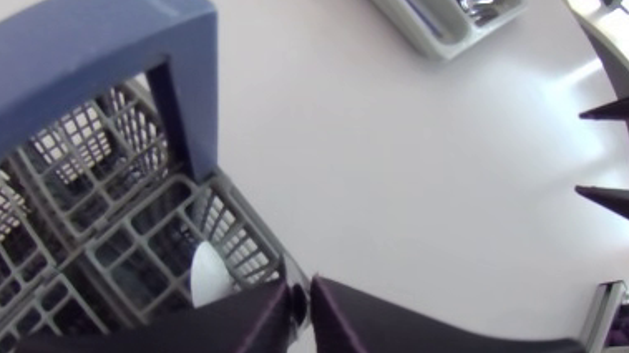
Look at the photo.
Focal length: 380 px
Give the depth of the basket grid at x=85, y=252 relative to the camera. Measure in mm. -> 107
Give the depth of pixel x=372, y=80 relative to the camera. Measure in mm. -> 332
Give the depth of pixel x=603, y=173 relative to the camera. Measure in mm. -> 444
Give the depth of pixel x=429, y=125 relative to the camera. Measure in mm. -> 338
